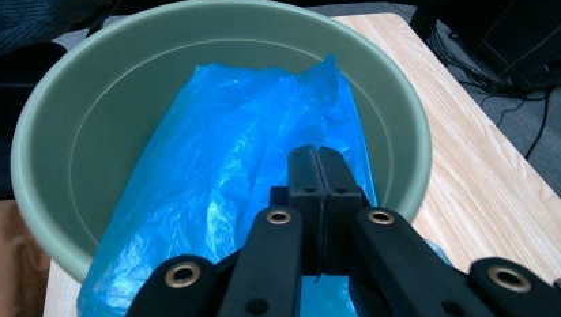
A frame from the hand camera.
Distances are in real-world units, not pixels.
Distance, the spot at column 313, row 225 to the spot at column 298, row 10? roughly 19.5 centimeters
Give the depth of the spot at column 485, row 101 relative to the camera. The depth is 139.6 centimeters.
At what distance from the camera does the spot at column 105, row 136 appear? Roughly 20.2 centimeters from the viewpoint.
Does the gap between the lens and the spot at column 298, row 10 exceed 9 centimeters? Yes
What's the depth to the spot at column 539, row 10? It's 114.9 centimeters away.
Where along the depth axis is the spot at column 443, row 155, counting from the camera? Its depth is about 40.9 centimeters.
